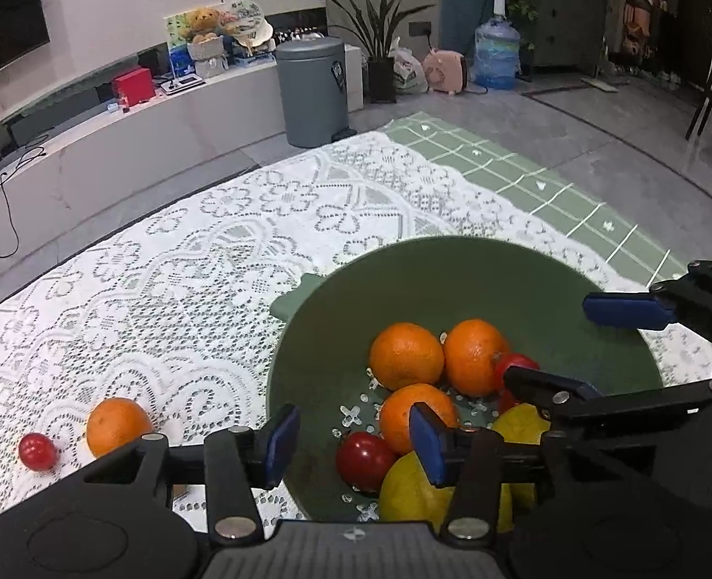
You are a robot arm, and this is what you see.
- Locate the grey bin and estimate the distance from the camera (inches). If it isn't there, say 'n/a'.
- column 313, row 99, 51 inches
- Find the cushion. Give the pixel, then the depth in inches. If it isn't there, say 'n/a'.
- n/a
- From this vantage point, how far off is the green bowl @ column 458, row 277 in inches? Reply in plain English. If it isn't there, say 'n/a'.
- The green bowl @ column 458, row 277 appears at a camera distance of 10 inches.
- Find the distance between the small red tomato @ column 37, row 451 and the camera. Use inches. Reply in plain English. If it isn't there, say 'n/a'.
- From the look of it, the small red tomato @ column 37, row 451 is 8 inches from the camera.
